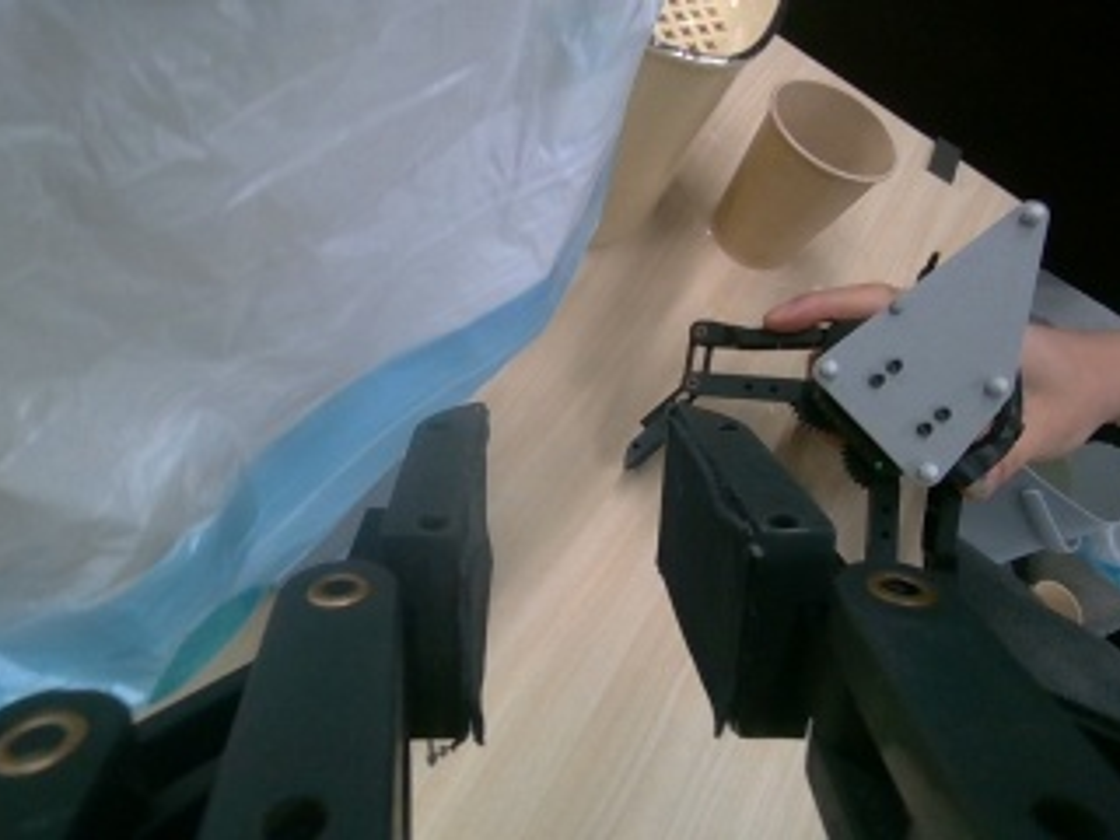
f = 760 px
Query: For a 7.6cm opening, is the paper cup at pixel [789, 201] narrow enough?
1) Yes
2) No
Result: 1
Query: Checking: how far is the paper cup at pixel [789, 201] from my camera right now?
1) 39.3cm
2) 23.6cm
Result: 1
